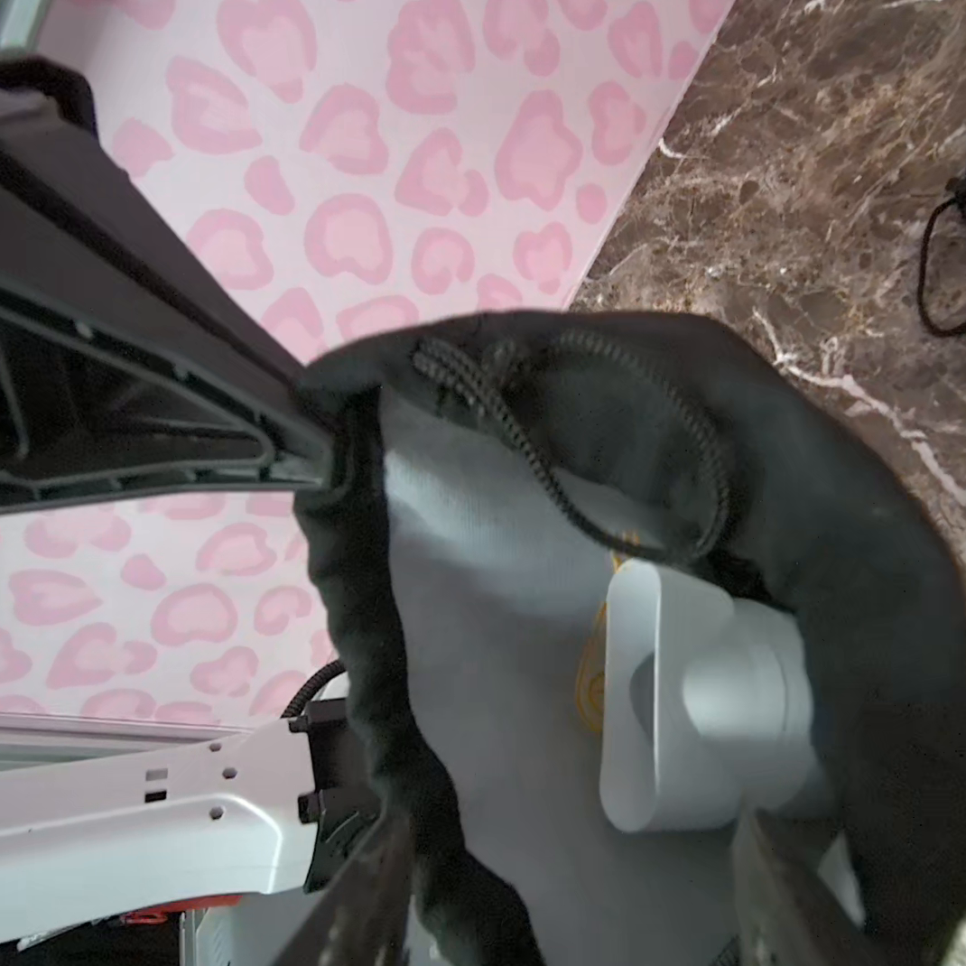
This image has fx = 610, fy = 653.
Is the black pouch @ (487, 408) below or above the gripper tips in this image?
above
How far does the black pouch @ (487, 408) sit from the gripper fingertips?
0.072 m
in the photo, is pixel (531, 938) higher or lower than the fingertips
lower
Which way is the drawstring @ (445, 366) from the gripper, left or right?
left
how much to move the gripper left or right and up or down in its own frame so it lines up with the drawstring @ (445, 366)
0.025 m to the left, 0.057 m up
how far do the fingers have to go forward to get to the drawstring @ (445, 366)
0.050 m
